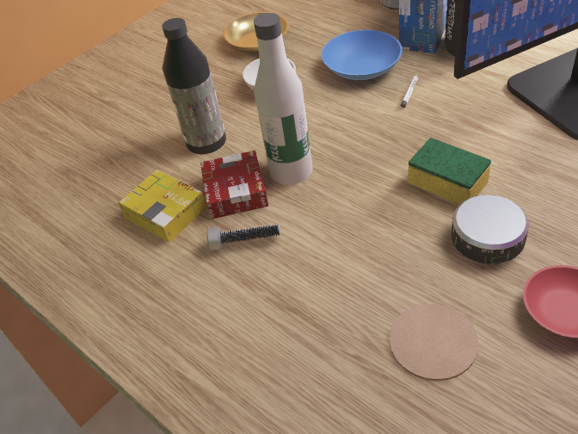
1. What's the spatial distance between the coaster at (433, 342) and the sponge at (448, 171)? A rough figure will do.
23 centimeters
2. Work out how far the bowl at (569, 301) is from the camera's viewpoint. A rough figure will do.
69 centimeters
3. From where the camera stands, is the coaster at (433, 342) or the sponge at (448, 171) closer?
The coaster
